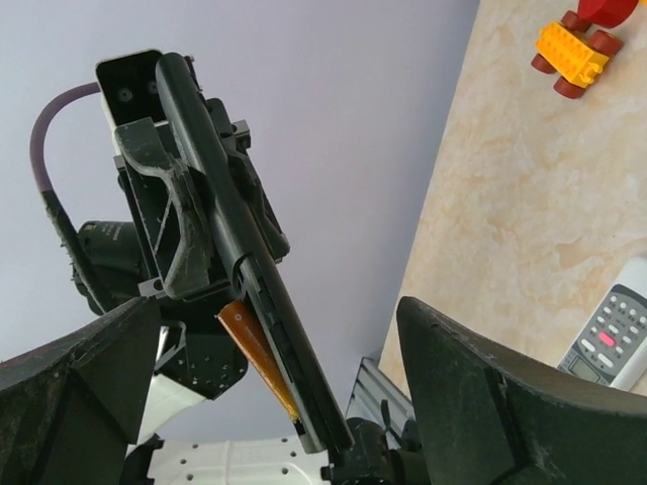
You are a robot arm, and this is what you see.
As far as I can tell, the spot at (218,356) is 0.32 meters from the camera.
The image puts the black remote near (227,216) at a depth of 0.14 meters.
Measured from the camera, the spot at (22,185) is 0.65 meters away.
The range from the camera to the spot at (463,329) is 0.12 meters.
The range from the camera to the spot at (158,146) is 0.21 meters.
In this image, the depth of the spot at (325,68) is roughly 0.75 meters.
